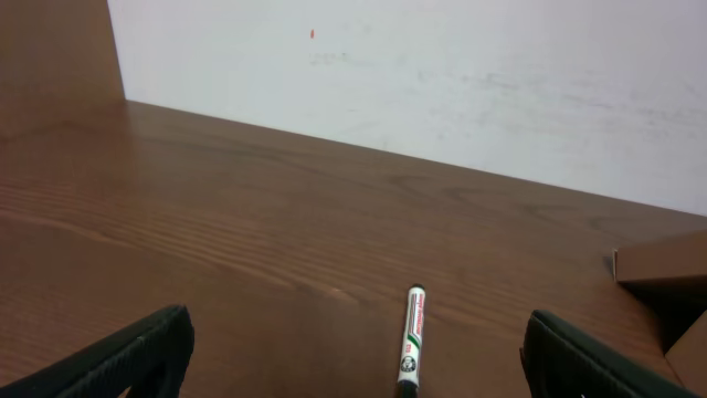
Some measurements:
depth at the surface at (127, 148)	54.8 cm
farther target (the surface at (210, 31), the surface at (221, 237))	the surface at (210, 31)
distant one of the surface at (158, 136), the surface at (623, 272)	the surface at (158, 136)
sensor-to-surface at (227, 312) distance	30.2 cm
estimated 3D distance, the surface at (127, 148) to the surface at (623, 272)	68.7 cm
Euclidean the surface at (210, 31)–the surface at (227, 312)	52.0 cm
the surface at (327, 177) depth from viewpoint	53.4 cm
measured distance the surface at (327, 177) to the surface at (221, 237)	19.3 cm
